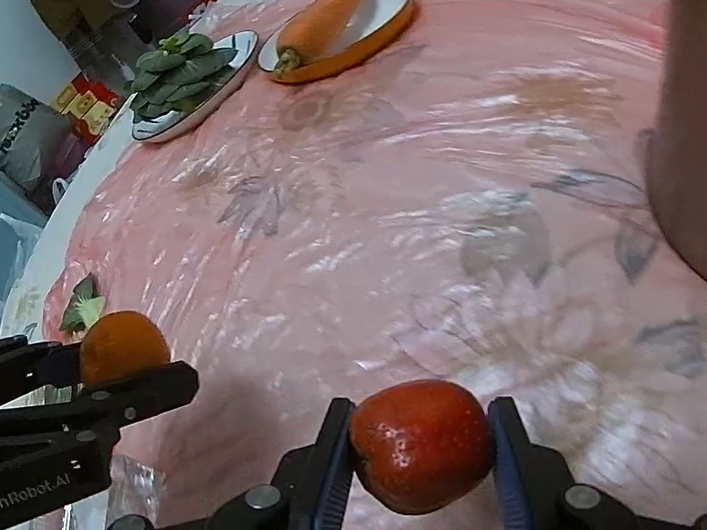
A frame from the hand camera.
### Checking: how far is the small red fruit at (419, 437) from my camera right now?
9.8 centimetres.

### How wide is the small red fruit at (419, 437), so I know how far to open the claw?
3.2 centimetres.

